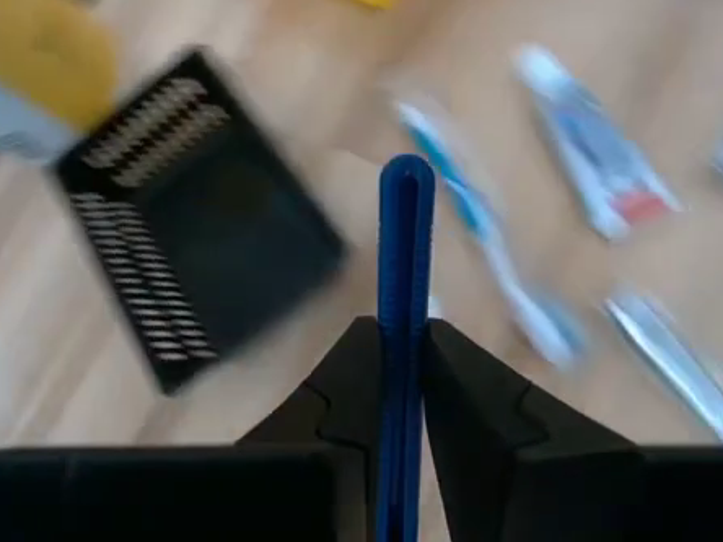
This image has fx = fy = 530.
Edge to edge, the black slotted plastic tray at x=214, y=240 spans 10.8 centimetres.
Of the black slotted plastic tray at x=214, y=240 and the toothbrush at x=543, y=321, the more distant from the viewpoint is the black slotted plastic tray.
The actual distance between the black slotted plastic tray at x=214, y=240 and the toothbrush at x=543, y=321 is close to 18.9 centimetres.
